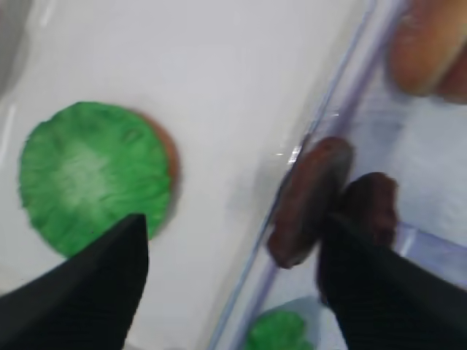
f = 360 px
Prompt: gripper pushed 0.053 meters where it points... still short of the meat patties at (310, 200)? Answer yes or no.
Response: Yes

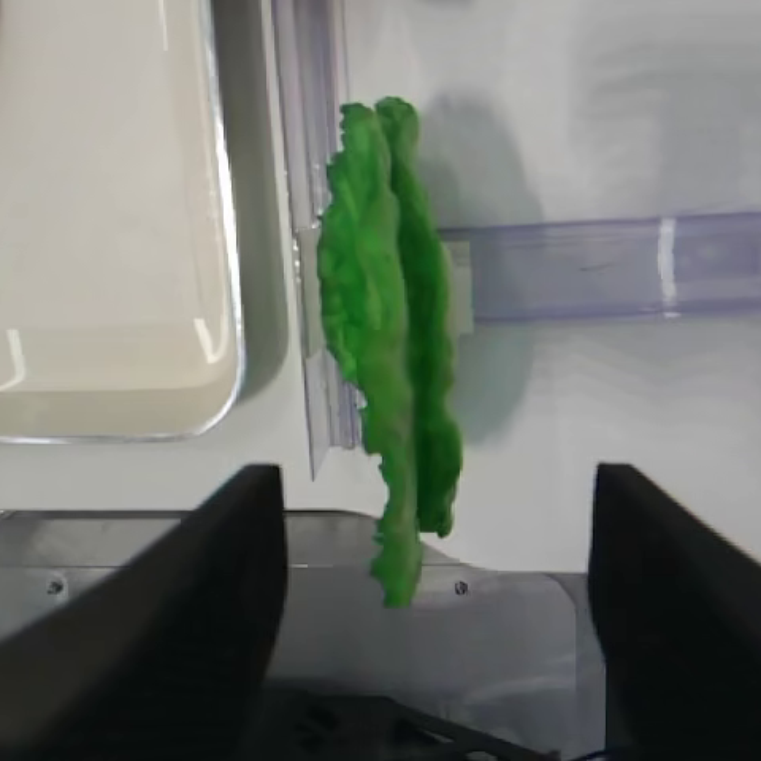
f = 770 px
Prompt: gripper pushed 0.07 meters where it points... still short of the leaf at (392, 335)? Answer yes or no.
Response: No

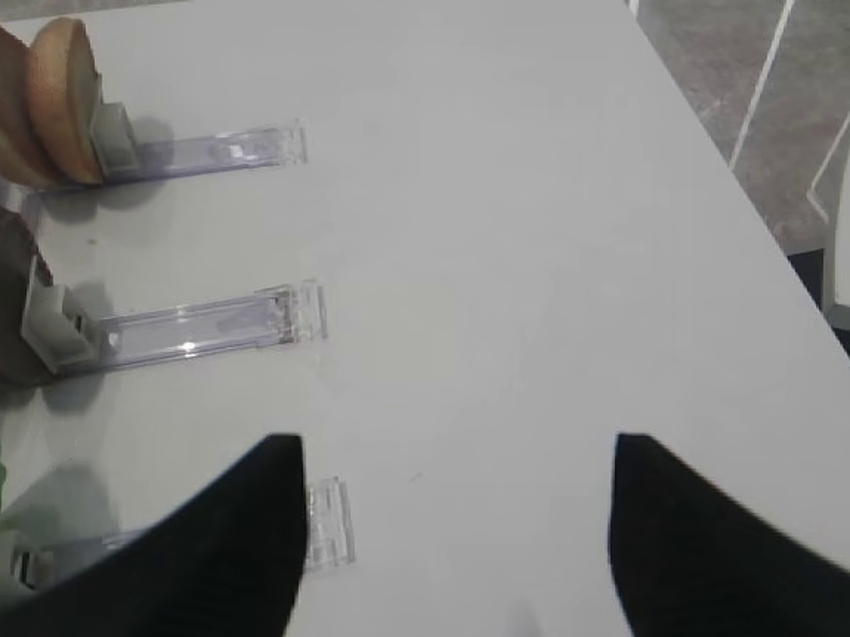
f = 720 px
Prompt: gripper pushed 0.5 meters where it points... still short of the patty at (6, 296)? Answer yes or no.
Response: No

